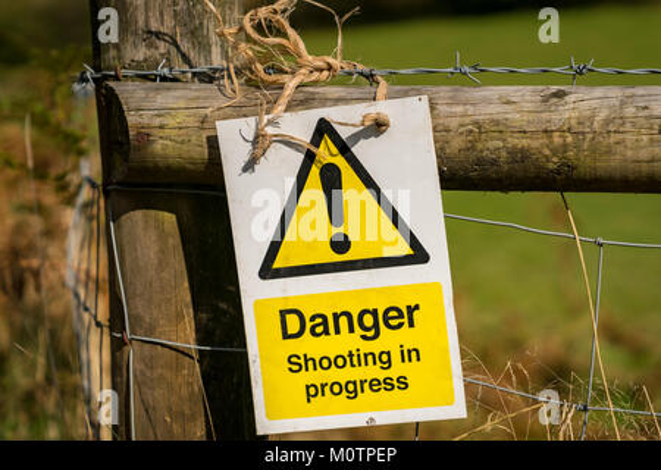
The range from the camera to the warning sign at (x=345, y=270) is 106.4 cm.
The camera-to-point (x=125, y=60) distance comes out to 113.7 cm.
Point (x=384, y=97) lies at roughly 105.1 cm from the camera.
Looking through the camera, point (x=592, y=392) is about 122.2 cm away.
